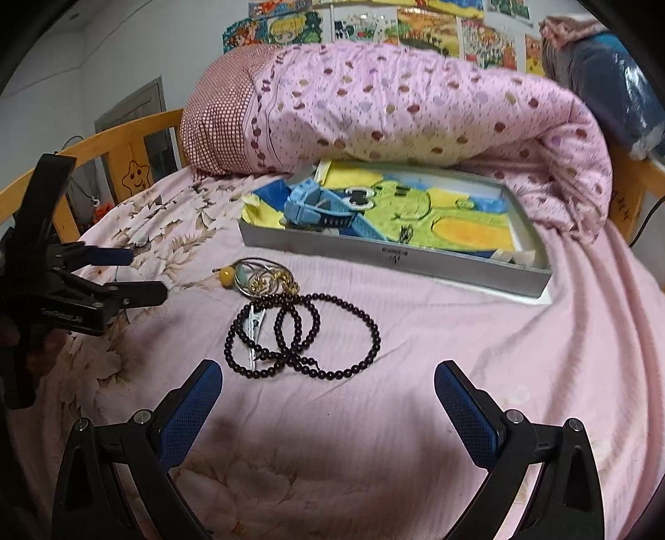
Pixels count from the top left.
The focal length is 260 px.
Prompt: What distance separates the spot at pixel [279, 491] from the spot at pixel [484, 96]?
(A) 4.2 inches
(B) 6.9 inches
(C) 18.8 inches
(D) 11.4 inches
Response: C

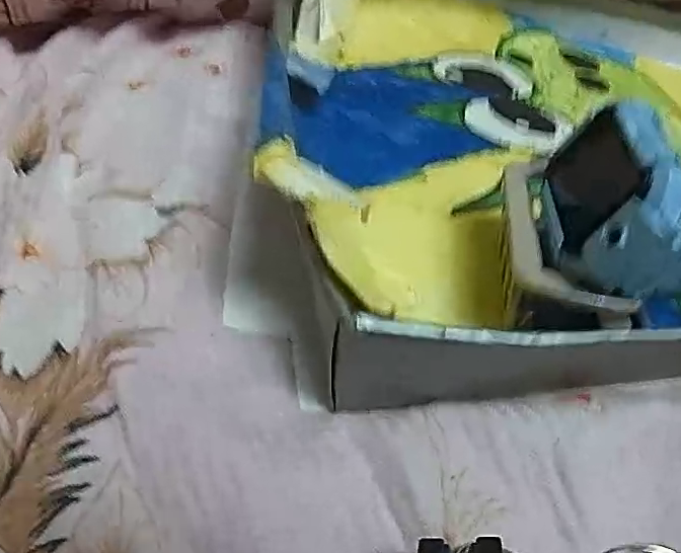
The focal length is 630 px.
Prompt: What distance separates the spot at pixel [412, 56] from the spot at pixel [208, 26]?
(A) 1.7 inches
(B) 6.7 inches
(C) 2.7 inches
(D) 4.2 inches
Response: D

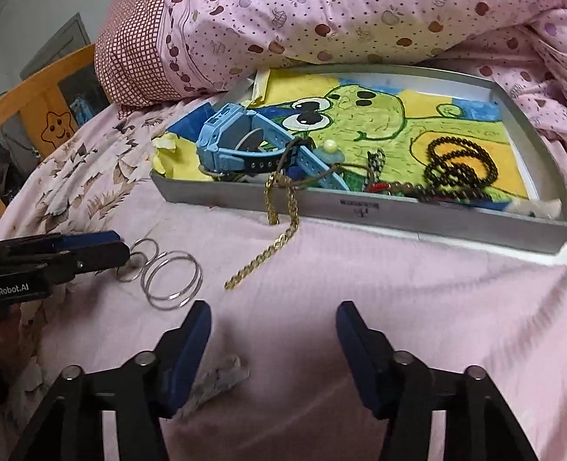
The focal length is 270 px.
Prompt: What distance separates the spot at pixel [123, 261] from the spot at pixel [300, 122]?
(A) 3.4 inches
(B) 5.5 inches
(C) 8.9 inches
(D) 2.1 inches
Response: C

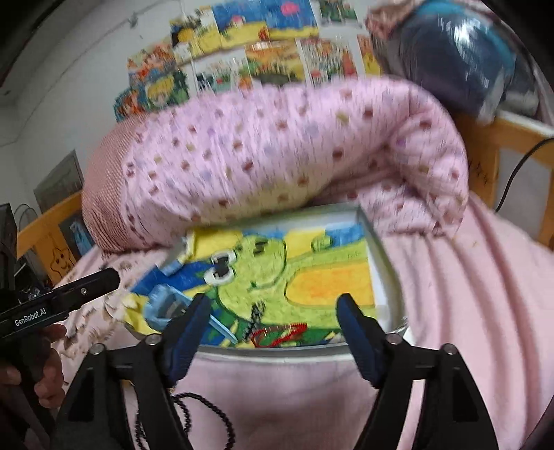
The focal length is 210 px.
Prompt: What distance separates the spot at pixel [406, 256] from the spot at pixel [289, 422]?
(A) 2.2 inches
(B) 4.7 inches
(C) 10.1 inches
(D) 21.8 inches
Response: C

